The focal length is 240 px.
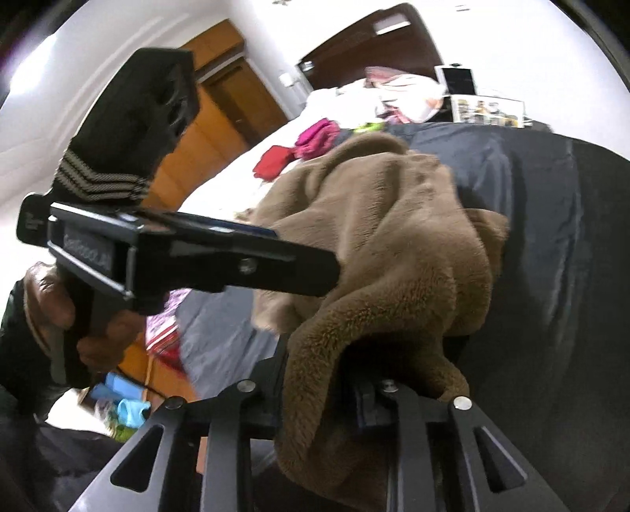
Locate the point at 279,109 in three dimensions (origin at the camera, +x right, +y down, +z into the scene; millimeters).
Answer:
(-621, -2715, 3390)

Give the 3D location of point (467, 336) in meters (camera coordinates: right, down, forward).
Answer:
(0.132, 0.057, 0.176)

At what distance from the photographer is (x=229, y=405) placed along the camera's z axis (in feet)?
0.22

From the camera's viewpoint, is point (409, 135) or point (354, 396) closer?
point (354, 396)

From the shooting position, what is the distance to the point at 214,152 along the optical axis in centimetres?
289.2

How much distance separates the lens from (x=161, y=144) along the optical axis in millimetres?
96

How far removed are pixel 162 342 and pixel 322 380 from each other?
1308mm

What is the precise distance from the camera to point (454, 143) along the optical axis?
0.35 m

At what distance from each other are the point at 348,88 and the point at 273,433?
1959 millimetres

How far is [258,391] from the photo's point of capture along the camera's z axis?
0.07 meters

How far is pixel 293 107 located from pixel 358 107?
239.5 centimetres

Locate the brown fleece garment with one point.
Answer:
[378,236]

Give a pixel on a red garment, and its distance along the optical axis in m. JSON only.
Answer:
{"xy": [272, 162], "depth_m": 1.279}

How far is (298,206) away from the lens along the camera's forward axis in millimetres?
248

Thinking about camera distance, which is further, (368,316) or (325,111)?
(325,111)

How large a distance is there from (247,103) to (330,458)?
14.182 ft

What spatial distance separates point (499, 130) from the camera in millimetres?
310

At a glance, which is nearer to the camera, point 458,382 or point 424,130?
point 458,382

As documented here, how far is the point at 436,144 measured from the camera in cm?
38.4
